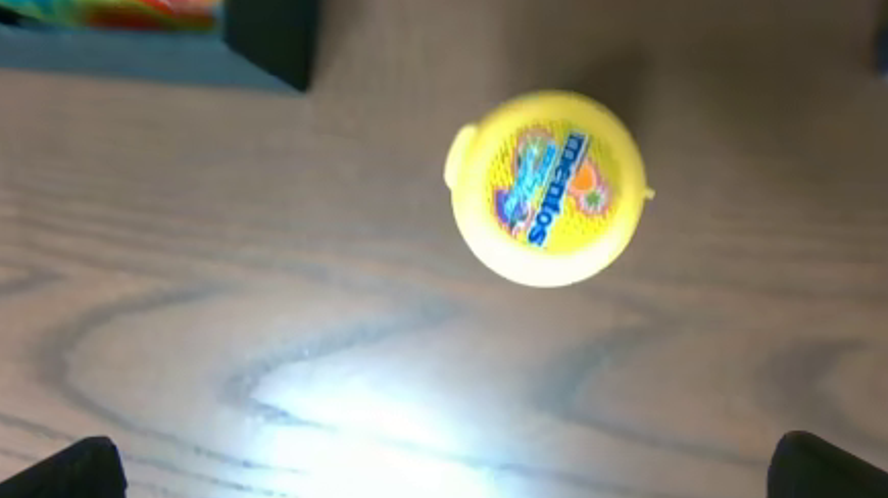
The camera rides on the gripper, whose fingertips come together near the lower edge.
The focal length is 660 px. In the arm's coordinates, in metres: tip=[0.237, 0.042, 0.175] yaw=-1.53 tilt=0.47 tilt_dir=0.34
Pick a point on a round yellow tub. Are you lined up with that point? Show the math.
Round yellow tub: at (548, 192)
Spot straight below the gripper: (502, 336)
Offset right in the image ~ 0.017 m
Offset up in the image ~ 0.051 m
Image right, in the arm's axes = (cos(yaw), sin(yaw)) = (cos(-1.53), sin(-1.53)) = (0.041, -0.999)
Image up, in the arm's axes = (-sin(yaw), cos(yaw)) = (0.999, 0.041)
Move = offset right * image right + offset up * image up = 0.017 * (0.041, -0.999) + 0.051 * (0.999, 0.041) = (0.052, -0.015) m
Goal = tip + move = (0.237, 0.042) + (0.052, -0.015) = (0.289, 0.027) m
Length of the move = sqrt(0.052**2 + (-0.015)**2) = 0.054 m
Lined up (within 0.02 m)? 0.054 >= 0.02, so no
